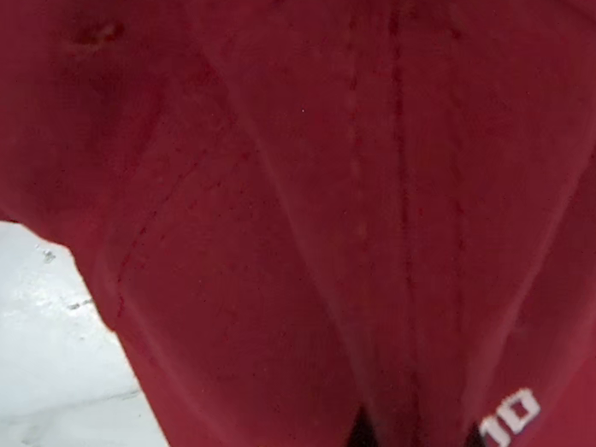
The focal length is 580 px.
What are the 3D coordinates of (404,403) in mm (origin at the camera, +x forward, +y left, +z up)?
(74, -14, -20)

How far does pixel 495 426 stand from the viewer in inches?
3.82

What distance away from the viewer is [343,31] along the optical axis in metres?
0.064

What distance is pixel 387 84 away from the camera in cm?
6.4

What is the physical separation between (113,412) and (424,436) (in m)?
0.206

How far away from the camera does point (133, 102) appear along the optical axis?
9.2 cm

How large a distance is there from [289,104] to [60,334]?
0.691 feet

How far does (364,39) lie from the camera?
6.4 cm

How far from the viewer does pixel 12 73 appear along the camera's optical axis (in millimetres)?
88

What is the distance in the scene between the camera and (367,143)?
0.067m

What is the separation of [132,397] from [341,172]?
0.210 m

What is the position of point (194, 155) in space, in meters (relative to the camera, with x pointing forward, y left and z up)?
(0.092, 0.015, 0.010)

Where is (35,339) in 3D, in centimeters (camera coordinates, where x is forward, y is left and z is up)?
(25.5, 9.6, -3.8)

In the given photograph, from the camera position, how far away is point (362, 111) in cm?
6.6

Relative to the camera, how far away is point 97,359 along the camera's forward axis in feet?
0.837
